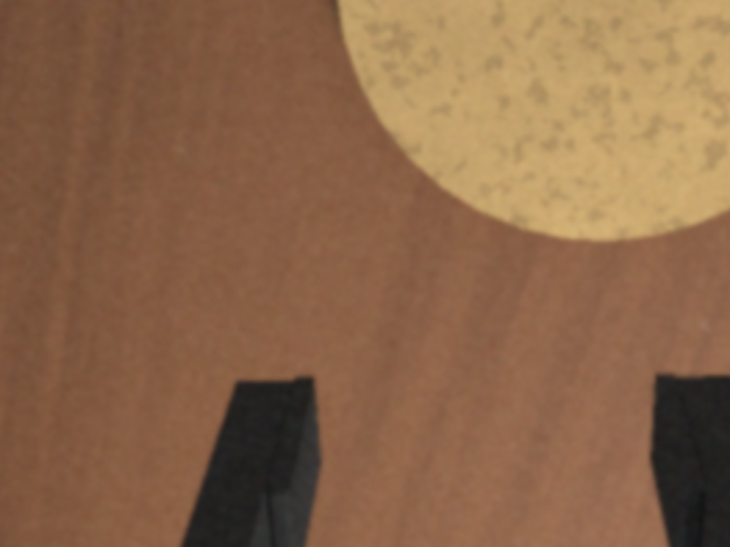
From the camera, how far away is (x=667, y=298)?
0.741 ft

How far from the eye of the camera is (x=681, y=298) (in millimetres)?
225

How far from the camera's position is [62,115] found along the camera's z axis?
223mm

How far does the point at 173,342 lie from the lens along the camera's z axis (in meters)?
0.238

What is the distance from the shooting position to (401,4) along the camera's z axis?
205mm

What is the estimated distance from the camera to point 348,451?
9.62 inches

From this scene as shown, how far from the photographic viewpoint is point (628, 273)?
22.5 cm

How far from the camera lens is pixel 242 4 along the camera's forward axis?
0.696 feet
